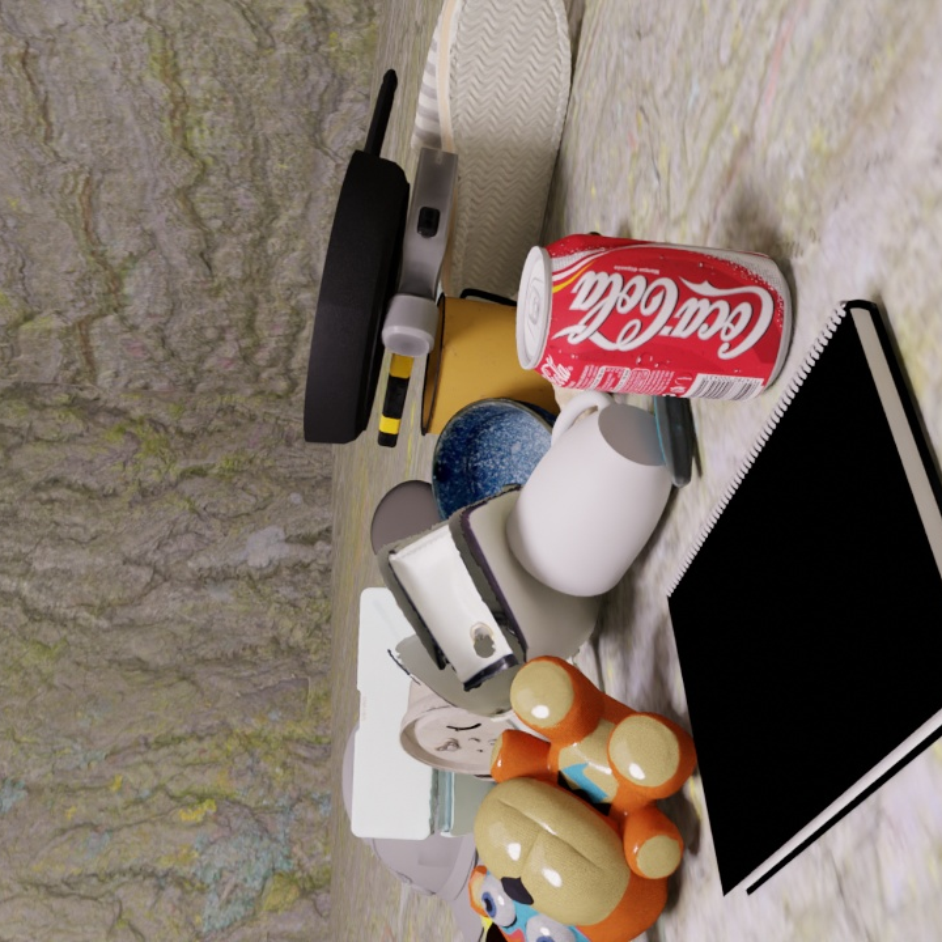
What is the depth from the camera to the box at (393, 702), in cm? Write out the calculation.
Opposite edges: (385, 588), (366, 839)
Physical size across the view ≈ 20.4 cm
Size in pixels = √((385 − 366)² + (839 − 588)²) = 252 px
Focal length ≈ 1200 px
Depth = focal length × physical size ÷ size in pixels = 1200 × 20.4 ÷ 252 = 97.1 cm
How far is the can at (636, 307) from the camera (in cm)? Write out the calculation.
Opposite edges: (516, 305), (791, 330)
Physical size across the view ≈ 11.6 cm
Size in pixels = √((791 − 516)² + (330 − 305)²) = 276 px
Depth = focal length × physical size ÷ size in pixels = 1200 × 11.6 ÷ 276 = 50.4 cm
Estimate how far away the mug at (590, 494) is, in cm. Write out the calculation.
Opposite edges: (643, 408), (547, 587)
Physical size across the view ≈ 10.8 cm
Size in pixels = √((643 − 547)² + (587 − 408)²) = 203 px
Depth = focal length × physical size ÷ size in pixels = 1200 × 10.8 ÷ 203 = 63.8 cm
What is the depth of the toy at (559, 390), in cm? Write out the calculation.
Opposite edges: (574, 233), (570, 405)
Physical size across the view ≈ 10.3 cm
Size in pixels = √((574 − 570)² + (405 − 233)²) = 172 px
Depth = focal length × physical size ÷ size in pixels = 1200 × 10.3 ÷ 172 = 71.9 cm
